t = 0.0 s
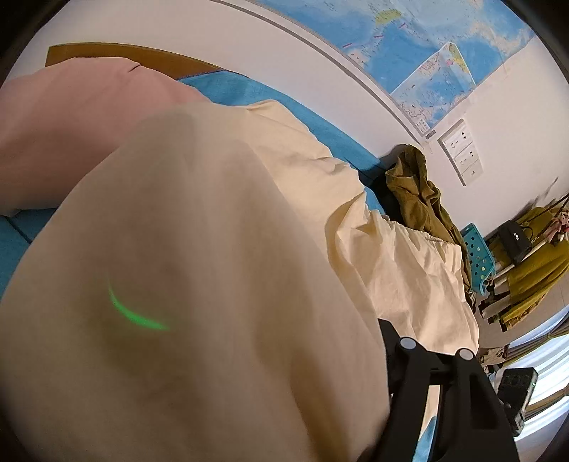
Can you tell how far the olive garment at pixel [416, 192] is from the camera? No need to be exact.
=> about 35cm
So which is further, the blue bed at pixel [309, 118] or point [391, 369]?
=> the blue bed at pixel [309, 118]
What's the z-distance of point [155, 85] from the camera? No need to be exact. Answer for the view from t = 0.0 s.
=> about 14cm
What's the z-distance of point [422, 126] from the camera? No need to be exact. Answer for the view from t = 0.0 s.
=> about 34cm
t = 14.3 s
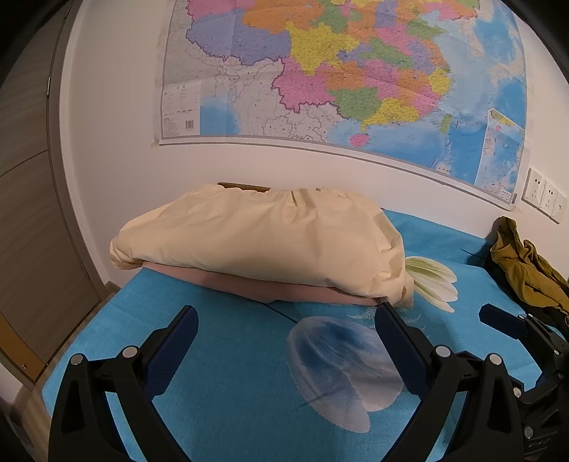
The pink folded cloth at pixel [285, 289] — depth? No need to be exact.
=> about 25cm
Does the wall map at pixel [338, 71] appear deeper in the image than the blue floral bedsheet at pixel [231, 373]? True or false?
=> true
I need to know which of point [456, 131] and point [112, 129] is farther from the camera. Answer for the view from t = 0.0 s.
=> point [456, 131]
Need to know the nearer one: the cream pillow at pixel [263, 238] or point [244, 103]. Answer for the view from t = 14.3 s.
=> the cream pillow at pixel [263, 238]
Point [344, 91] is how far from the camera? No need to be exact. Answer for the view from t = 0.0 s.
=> about 28cm
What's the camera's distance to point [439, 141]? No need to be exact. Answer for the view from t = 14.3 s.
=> about 32cm
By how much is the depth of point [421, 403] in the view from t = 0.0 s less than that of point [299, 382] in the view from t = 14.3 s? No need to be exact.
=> 13cm
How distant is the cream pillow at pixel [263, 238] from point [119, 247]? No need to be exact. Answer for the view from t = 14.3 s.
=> about 26cm
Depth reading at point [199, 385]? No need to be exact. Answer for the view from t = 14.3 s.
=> about 16cm
